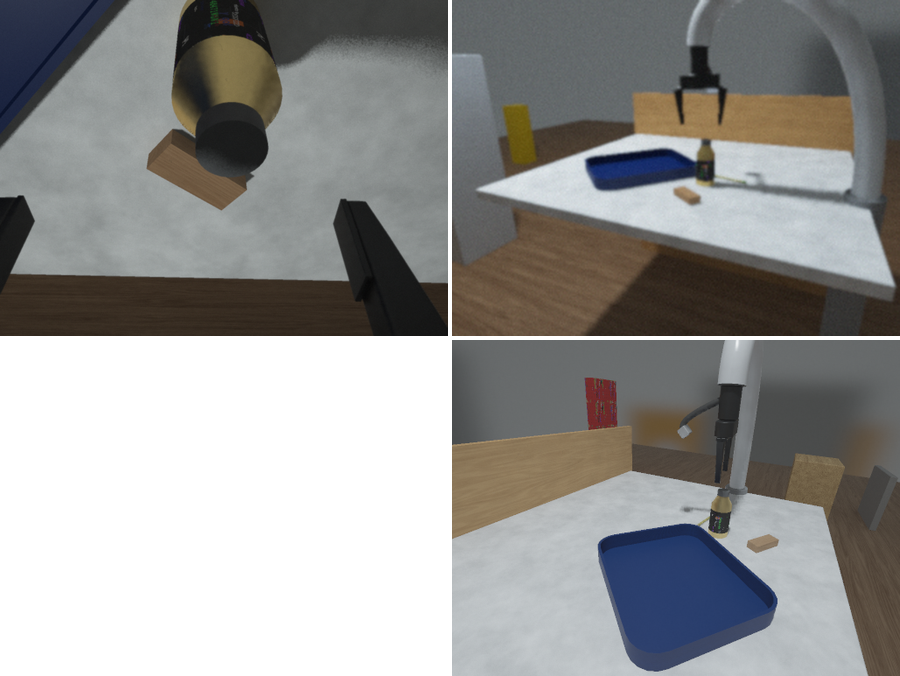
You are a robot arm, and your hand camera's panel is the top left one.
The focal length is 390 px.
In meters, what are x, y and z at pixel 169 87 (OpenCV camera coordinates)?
(-0.040, -0.058, 0.282)

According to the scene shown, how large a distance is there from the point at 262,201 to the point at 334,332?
1.971m

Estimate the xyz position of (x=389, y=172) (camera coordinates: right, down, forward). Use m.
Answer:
(0.147, 0.004, 0.349)

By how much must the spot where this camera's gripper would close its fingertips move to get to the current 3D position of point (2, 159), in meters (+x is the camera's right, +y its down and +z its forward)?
(-0.167, -0.020, 0.195)

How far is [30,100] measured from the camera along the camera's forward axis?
28.4 cm

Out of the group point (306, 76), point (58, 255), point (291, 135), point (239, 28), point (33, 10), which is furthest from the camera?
point (58, 255)

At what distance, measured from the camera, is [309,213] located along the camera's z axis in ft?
1.253

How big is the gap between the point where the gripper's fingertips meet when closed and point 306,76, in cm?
18.9

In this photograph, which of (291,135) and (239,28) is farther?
(291,135)

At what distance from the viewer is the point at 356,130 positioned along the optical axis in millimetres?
316

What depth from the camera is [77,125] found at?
0.988 ft

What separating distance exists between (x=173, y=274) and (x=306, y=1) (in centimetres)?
31.6

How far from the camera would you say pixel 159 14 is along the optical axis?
24.7cm

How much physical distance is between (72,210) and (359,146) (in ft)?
0.858

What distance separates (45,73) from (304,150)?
0.661 ft

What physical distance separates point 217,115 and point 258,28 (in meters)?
0.075

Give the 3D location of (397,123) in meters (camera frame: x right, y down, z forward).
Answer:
(0.138, -0.035, 0.313)

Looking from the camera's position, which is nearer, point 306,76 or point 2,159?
point 306,76

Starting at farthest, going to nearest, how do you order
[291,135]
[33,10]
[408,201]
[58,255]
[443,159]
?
[58,255], [408,201], [443,159], [291,135], [33,10]

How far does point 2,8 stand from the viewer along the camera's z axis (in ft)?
0.781

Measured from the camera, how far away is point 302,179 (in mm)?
350

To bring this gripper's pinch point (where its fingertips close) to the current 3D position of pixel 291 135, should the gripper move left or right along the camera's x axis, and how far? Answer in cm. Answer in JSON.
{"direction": "right", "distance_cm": 6.7}

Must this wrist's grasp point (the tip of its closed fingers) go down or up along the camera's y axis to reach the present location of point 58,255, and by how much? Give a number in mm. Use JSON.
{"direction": "down", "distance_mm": 78}

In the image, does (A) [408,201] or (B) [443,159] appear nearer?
(B) [443,159]

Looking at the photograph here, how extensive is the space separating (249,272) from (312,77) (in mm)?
247

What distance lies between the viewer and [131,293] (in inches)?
68.08

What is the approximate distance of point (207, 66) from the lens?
170mm
